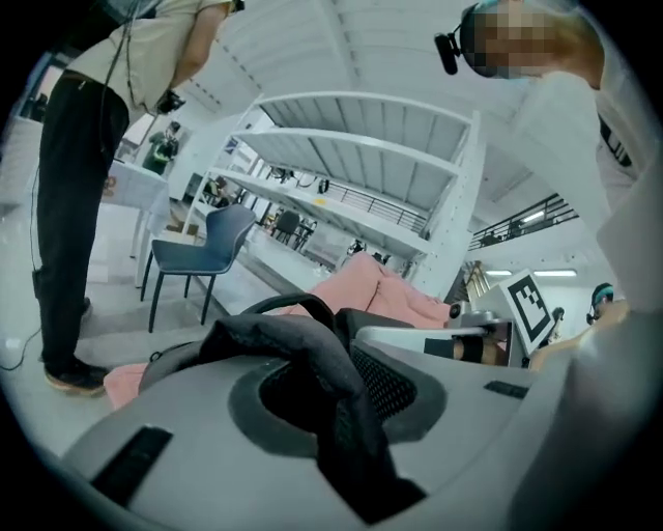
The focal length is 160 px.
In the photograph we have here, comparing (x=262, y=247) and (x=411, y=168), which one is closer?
(x=411, y=168)

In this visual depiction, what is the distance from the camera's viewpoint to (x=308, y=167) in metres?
1.373

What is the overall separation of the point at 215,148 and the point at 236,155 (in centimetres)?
80.3

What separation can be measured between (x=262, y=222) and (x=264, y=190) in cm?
526.4

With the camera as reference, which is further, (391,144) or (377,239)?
(377,239)

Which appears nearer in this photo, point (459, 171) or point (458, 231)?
point (459, 171)

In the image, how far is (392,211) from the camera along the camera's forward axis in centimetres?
589.9

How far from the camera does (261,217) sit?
5627 millimetres

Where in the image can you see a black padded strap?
(337, 410)

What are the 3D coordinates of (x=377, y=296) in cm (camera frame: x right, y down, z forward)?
(14.5, 10.9, 49.5)

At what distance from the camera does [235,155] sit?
136.88 inches

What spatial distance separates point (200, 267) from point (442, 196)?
4.798 feet

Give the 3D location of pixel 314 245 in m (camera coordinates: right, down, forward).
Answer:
(-0.213, -0.200, 1.765)

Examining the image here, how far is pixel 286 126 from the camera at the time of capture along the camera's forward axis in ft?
4.525

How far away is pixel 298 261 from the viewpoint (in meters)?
1.110

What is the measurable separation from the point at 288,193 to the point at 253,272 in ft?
3.870

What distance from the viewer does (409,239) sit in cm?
61.3

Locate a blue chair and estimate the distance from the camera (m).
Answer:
(197, 259), 0.740 m

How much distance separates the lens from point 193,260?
2.317ft
